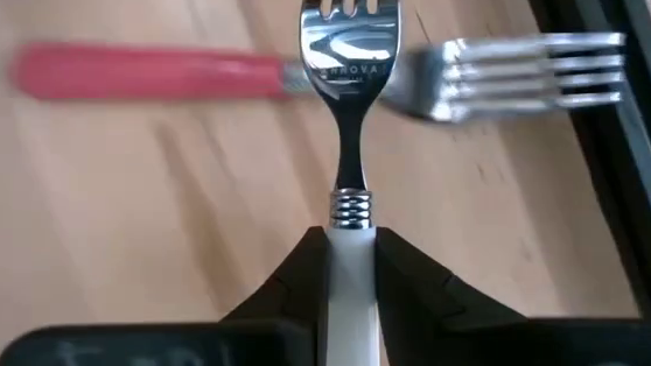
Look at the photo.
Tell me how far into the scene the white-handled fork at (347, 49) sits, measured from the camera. 8.7 centimeters
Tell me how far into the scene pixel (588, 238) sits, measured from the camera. 12.9 centimeters
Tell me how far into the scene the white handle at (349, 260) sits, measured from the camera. 9.2 centimeters
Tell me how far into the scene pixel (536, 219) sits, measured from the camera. 12.9 centimeters
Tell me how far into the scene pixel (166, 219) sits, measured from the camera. 13.2 centimeters
